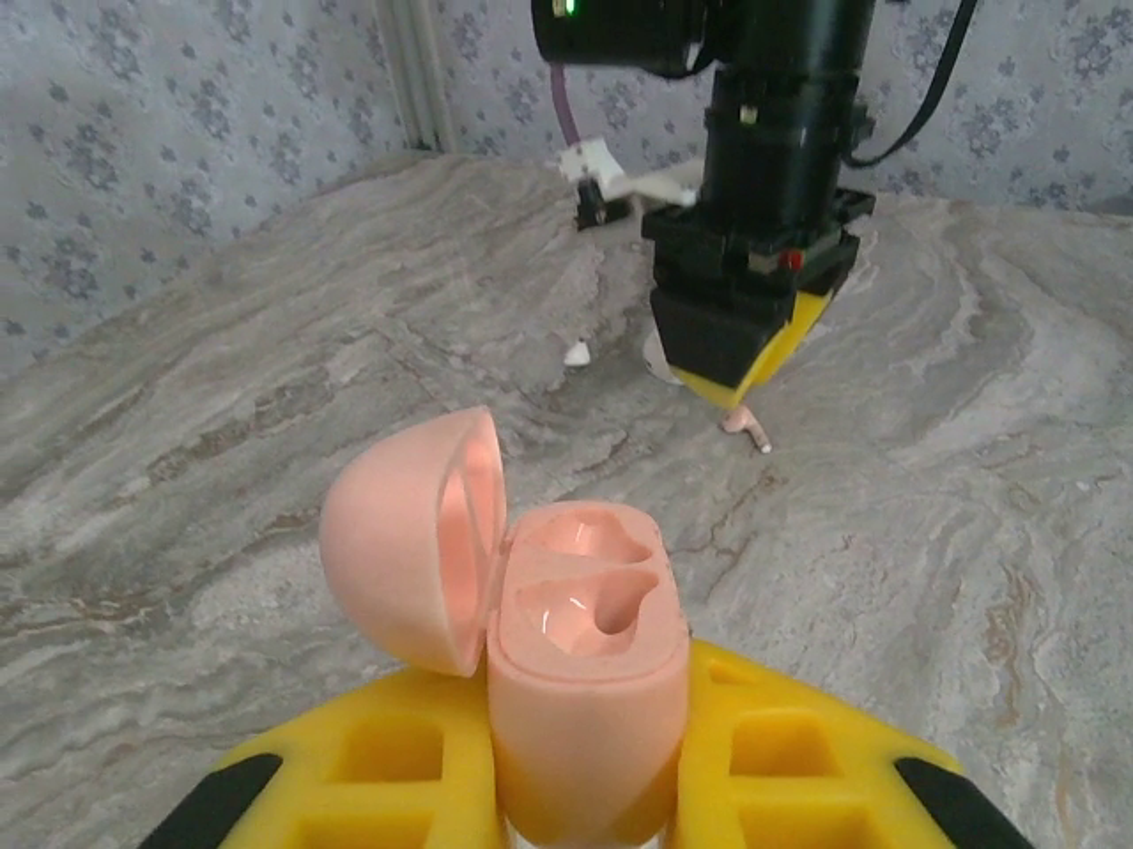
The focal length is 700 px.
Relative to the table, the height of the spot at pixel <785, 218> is 12 cm.
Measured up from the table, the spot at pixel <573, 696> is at 20 cm.
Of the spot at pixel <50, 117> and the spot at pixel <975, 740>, the spot at pixel <50, 117> is higher.
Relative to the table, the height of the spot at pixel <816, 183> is 14 cm.
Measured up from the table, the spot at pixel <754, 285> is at 10 cm.
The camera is 25 cm above the table.
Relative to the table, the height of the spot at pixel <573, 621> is 19 cm.
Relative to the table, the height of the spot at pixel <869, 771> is 19 cm.
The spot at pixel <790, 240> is 12 cm above the table.
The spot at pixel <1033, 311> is 0 cm above the table.
